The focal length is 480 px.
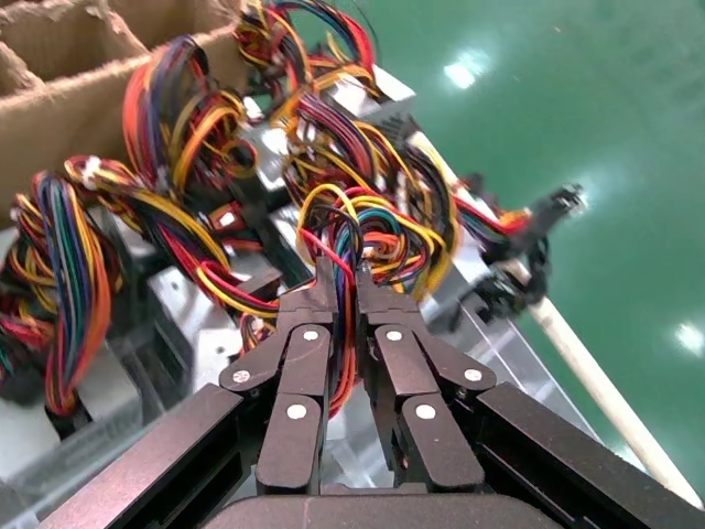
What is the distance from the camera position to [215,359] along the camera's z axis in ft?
1.018

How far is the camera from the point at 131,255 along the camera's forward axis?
33.0 centimetres

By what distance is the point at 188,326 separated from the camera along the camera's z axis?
313 mm

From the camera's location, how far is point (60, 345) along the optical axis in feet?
0.776

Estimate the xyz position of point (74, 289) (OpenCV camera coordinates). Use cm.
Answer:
(-14.0, 1.2, 22.9)

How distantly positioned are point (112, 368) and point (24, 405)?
0.051 meters

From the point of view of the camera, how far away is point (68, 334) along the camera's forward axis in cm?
23.4

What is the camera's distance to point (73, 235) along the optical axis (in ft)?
0.743

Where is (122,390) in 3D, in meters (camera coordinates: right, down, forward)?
(-0.142, 0.078, 0.284)

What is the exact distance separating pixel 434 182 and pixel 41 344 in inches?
10.72

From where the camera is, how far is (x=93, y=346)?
0.243 metres

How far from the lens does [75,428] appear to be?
26.8 centimetres

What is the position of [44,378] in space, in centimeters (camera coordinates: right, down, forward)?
(-17.5, 6.5, 25.7)

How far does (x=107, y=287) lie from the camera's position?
0.242 meters

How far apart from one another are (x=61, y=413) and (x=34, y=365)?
0.031 metres
